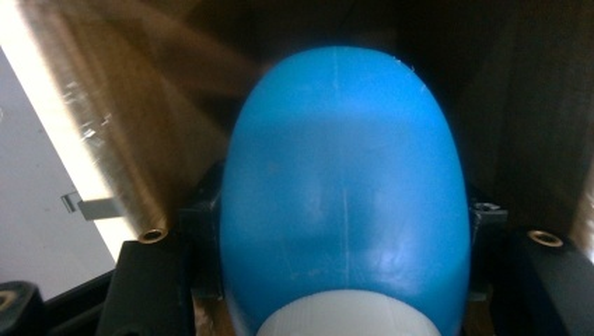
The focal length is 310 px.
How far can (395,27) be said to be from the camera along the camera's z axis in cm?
18.9

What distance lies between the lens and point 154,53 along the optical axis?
0.08 m

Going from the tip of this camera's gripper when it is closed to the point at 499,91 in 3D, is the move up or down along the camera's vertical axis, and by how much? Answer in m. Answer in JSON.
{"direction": "up", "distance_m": 0.029}

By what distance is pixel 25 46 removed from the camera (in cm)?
23.4

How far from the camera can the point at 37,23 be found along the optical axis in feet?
0.17

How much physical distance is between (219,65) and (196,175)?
0.213 feet

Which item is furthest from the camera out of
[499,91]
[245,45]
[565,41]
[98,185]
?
[98,185]

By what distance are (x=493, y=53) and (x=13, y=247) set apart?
166.1cm

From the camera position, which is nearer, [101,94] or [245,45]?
[101,94]

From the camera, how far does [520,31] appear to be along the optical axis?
7.3 centimetres

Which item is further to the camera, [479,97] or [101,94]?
[479,97]

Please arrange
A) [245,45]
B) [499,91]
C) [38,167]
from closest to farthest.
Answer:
1. [499,91]
2. [245,45]
3. [38,167]

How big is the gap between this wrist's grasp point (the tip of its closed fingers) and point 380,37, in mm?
131

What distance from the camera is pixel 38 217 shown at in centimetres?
113.1

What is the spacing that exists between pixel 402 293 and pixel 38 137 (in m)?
1.28

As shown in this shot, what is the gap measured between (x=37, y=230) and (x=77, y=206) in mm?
1146

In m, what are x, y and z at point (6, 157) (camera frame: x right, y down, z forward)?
(-0.992, -0.037, 1.029)

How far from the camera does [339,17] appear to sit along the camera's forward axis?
0.19m

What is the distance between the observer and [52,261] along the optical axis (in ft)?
4.01

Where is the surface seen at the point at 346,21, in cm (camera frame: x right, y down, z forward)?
(3.2, -9.4, 19.3)

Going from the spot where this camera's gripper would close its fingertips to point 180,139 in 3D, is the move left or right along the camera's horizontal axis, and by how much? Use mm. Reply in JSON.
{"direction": "left", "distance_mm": 44}

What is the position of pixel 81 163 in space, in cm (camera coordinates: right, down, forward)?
(-19.7, -0.5, 27.6)

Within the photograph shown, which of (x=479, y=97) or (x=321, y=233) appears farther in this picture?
(x=479, y=97)

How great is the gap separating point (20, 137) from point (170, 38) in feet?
4.14

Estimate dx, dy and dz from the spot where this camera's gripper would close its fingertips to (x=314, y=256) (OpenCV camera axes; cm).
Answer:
(-0.6, 1.2, -4.6)

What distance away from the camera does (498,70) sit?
84 millimetres

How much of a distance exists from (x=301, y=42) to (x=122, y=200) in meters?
0.17
